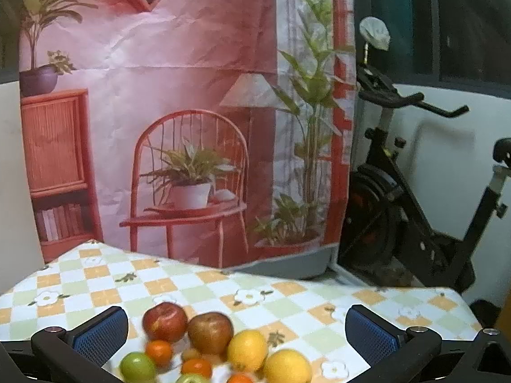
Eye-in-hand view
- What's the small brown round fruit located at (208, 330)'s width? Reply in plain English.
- Close to 6.2cm.
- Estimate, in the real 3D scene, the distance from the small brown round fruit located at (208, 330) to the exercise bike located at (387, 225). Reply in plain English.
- Somewhere around 115.4cm.
